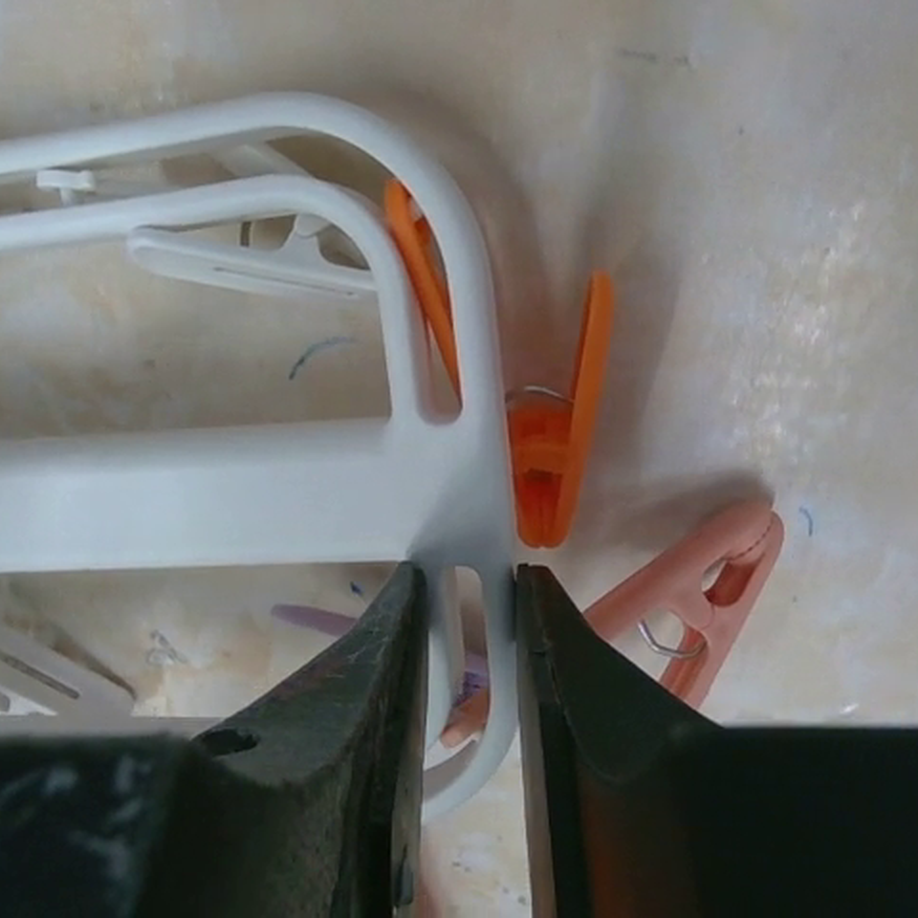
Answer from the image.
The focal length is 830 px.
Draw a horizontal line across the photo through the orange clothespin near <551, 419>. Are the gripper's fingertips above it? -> no
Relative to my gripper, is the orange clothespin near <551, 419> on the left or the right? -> right
